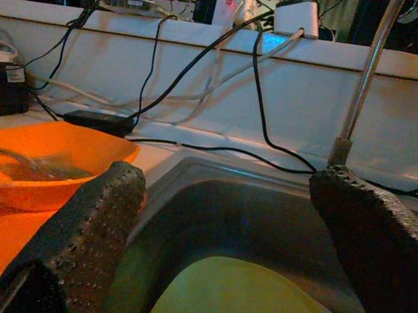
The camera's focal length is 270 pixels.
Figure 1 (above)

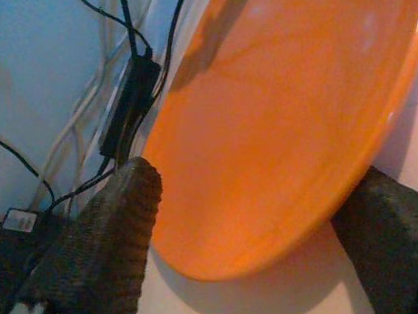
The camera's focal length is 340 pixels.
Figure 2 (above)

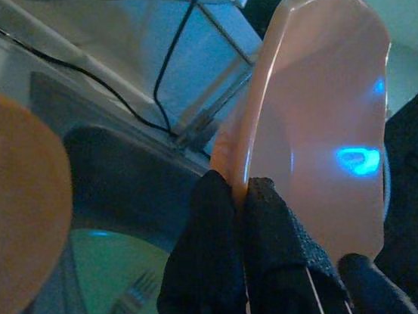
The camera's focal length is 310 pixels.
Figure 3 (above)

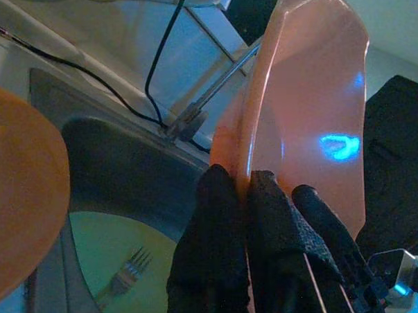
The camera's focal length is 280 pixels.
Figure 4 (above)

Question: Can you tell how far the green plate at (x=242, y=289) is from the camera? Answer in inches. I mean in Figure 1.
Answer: 14.1 inches

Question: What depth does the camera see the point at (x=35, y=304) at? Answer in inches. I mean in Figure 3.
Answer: 6.3 inches

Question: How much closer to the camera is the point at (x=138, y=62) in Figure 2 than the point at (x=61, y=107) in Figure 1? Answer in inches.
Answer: 8.1 inches

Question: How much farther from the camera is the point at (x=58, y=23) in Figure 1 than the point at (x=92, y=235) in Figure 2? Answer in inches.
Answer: 18.9 inches

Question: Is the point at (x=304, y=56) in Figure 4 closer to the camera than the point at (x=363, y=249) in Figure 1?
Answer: No

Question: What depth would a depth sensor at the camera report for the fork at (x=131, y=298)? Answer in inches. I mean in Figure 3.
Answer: 14.4 inches

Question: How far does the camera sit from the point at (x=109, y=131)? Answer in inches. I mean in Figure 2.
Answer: 16.6 inches

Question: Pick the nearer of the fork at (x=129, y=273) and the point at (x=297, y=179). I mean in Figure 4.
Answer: The point at (x=297, y=179)

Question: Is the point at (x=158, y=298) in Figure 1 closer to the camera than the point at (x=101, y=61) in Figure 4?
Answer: Yes

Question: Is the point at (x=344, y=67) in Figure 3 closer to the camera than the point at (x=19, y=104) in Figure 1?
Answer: Yes

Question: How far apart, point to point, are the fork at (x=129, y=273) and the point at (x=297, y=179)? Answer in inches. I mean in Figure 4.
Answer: 10.8 inches

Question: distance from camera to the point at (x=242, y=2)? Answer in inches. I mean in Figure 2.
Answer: 9.3 inches

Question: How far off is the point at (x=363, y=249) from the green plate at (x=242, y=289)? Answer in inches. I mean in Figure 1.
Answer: 12.8 inches

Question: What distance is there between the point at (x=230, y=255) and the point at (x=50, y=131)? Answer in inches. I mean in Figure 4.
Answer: 9.7 inches

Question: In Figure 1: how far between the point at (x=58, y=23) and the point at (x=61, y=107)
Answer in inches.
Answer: 7.1 inches

